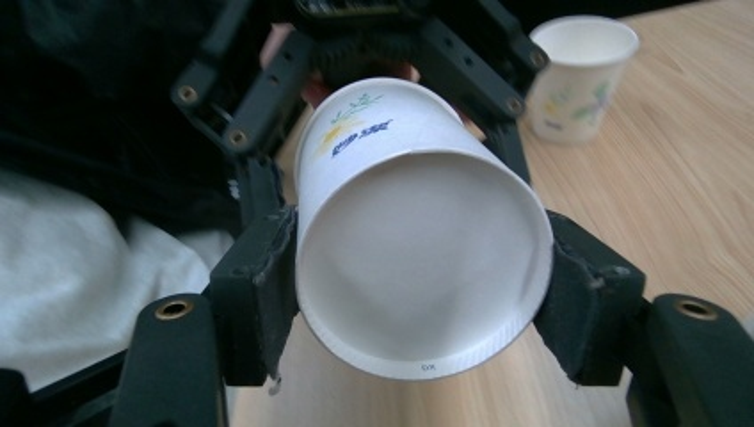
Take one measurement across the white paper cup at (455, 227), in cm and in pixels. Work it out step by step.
Physical size ≈ 4.9 cm
Opposite edges: (300, 230), (549, 226)
Size in the image = √((549 − 300)² + (230 − 226)²) = 249 px
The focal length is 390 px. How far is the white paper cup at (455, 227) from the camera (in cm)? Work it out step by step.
Depth = focal length × physical size / size in the image = 390 × 4.9 / 249 = 7.7 cm
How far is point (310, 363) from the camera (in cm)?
24.2
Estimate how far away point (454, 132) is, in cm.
7.9
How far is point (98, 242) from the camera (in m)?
0.249
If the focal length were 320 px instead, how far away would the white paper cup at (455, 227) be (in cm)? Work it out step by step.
Depth = focal length × physical size / size in the image = 320 × 4.9 / 249 = 6.3 cm
